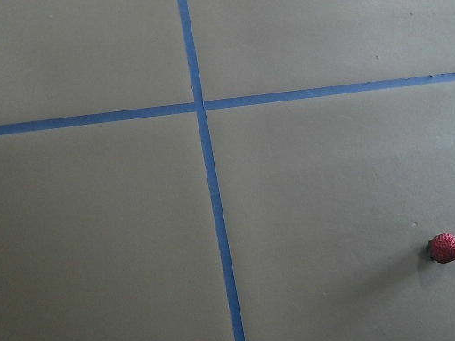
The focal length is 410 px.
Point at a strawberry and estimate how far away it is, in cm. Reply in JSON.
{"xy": [445, 247], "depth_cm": 41.6}
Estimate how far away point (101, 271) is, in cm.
39.4
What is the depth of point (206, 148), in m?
0.426
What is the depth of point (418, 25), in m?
0.479
